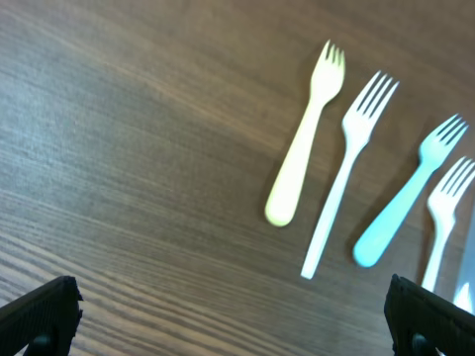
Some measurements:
Robot self-check: advance 6.9 centimeters in gripper direction; still short of the slim white fork at <346, 167>? Answer yes or no.

Yes

From the jaws, how far left or right is the blue fork at <407, 198>? Reply in plain English.

Close to 14 centimeters right.

distance gripper fingertips→the yellow fork at <302, 138>? Reply in plain English.

I'd put it at 17 centimeters.

What lateral correction lines the TCP up with the slim white fork at <346, 167>? Reply in plain English.

It comes to 9 centimeters right.

